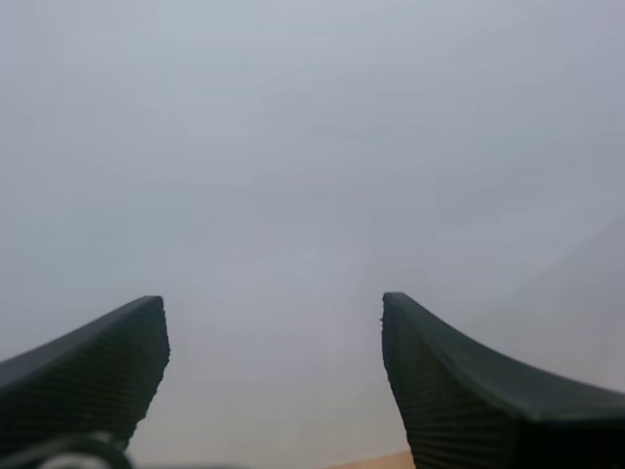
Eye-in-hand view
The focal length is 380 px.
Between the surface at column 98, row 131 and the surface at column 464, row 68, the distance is 0.260 m.
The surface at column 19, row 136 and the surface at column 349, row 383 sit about 0.386 m from each other.
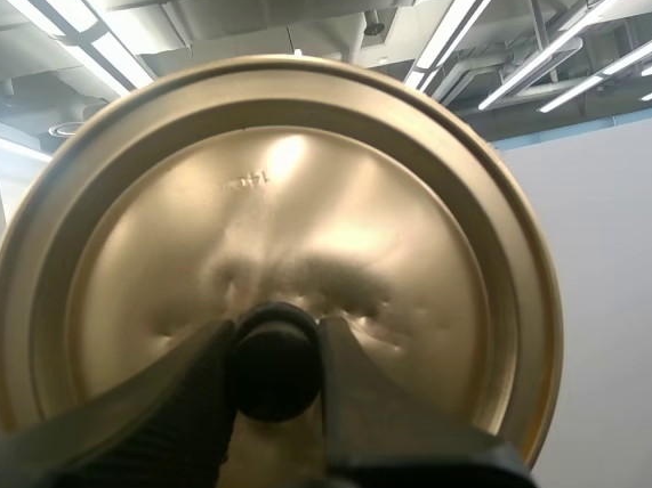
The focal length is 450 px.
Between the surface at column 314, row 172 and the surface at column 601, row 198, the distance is 0.522 m.
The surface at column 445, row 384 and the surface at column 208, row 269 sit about 0.088 m from each other.
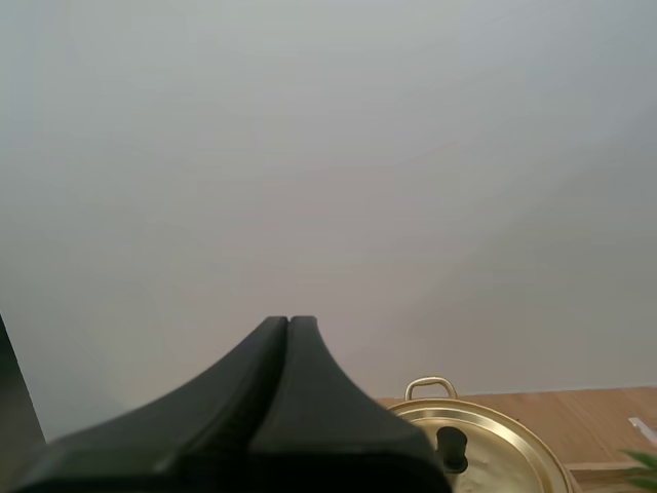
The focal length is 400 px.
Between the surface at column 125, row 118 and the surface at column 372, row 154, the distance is 0.289 m.
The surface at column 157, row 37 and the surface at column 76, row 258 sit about 0.290 m from each other.
